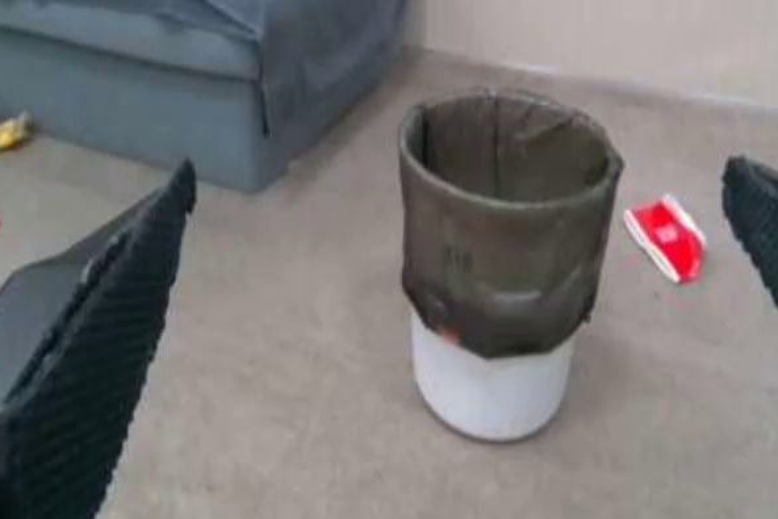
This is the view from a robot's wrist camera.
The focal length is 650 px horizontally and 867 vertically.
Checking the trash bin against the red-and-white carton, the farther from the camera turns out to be the red-and-white carton.
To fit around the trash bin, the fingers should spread 22.9 cm.
